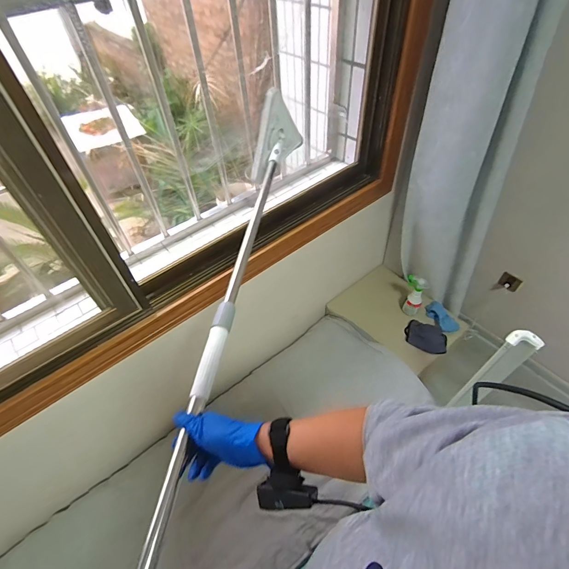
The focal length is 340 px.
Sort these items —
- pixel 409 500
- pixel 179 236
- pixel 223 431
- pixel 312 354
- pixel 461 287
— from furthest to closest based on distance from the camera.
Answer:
pixel 461 287
pixel 312 354
pixel 179 236
pixel 223 431
pixel 409 500

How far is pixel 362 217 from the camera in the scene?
1.497 meters

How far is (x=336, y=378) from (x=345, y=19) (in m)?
1.160

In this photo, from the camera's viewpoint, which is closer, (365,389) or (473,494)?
(473,494)

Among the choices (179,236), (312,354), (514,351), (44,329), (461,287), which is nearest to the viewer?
(514,351)

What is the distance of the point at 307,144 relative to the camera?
126.3cm

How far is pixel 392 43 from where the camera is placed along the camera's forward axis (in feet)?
3.138

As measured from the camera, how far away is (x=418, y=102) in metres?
1.088

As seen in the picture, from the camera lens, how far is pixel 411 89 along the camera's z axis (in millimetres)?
1055

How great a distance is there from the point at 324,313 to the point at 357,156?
0.695m

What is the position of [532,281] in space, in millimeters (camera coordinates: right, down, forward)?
(1083, -13, 1491)

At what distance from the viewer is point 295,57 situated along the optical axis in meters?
1.113

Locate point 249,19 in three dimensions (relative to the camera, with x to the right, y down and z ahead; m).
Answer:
(-0.221, -1.688, 2.173)

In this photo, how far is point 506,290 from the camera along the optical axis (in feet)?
5.202

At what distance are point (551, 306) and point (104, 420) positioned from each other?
1909 mm

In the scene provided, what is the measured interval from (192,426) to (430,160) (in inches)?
43.61

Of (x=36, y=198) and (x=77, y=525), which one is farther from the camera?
(x=77, y=525)

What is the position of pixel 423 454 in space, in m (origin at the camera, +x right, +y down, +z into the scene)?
(0.107, 0.131, 0.263)

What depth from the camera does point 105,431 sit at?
1.307 meters

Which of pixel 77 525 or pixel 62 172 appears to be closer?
pixel 62 172

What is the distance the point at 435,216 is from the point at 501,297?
0.664 m

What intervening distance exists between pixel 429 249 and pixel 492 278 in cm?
46.4

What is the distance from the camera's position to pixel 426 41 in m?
0.945
